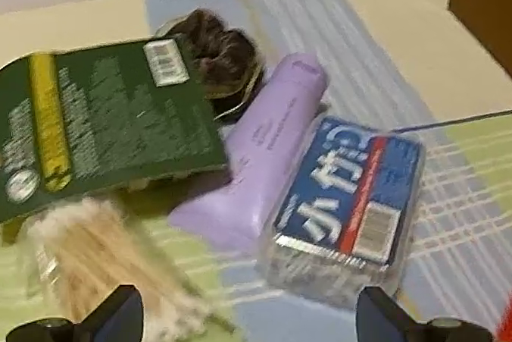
If the purple tube stays put and the green card pack is nudged so they separate, which way is the green card pack nudged, right or left, as the camera sees it? Answer in JSON.
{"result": "left"}

If the green card pack's image x-coordinate (increasing rightward) were mistakenly reported using the purple tube's, would the value be too small or too large? Answer in JSON.
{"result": "too large"}

Working up from the photo's lower edge, would the green card pack be met later than the purple tube? Answer in JSON.
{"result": "yes"}

Trimming the image upward from its lower edge, which of the green card pack or the purple tube is the first to be trimmed off? Answer in JSON.
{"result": "the purple tube"}

